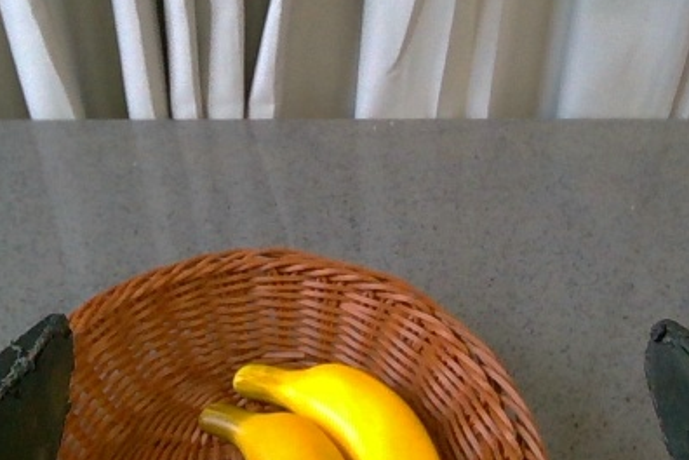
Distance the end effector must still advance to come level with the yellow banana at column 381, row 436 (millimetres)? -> 134
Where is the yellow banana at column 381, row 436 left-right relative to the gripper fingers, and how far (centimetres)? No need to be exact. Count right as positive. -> 3
